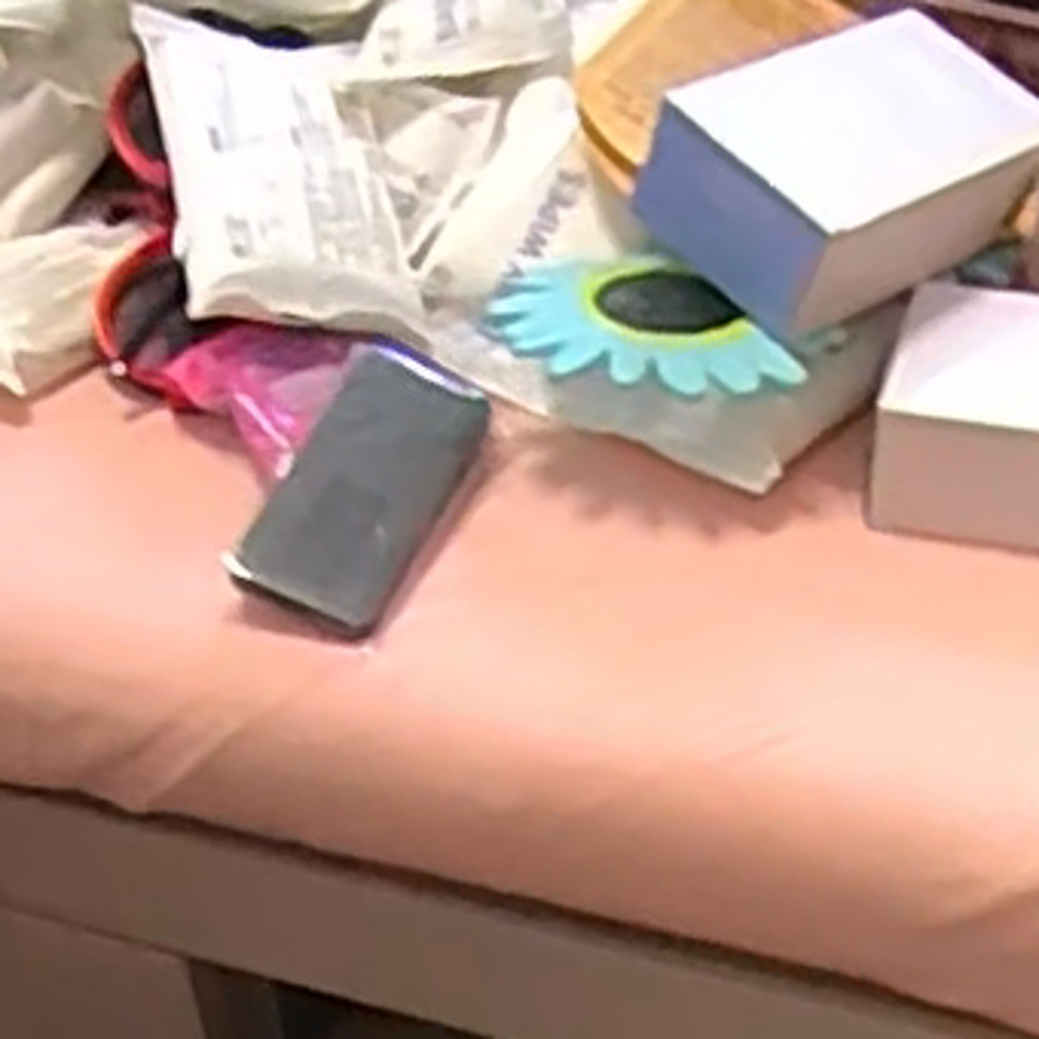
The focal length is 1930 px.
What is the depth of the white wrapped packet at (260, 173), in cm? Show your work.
Opposite edges: (136, 9), (421, 338)
Physical span ≈ 12.2 cm
Span in pixels = sqrt((421 - 136)^2 + (338 - 9)^2) = 435 px
Distance = focal length * physical span / span in pixels = 1930 * 12.2 / 435 = 54.1 cm
